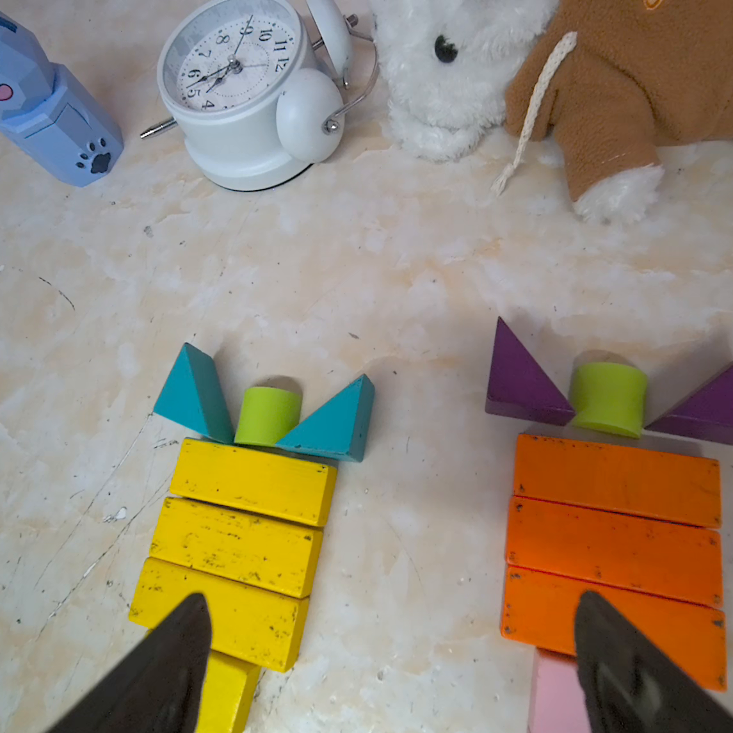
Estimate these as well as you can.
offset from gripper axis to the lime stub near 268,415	Left by 6.7 cm / down by 3.7 cm.
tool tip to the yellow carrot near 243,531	15.4 cm.
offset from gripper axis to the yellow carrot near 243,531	Left by 7.6 cm / down by 8.1 cm.
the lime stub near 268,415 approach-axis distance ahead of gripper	14.5 cm.
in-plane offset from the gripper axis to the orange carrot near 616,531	Right by 10.4 cm / down by 5.8 cm.
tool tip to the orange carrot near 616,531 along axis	8.5 cm.
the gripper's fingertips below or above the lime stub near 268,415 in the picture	Below.
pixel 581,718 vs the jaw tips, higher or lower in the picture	Lower.
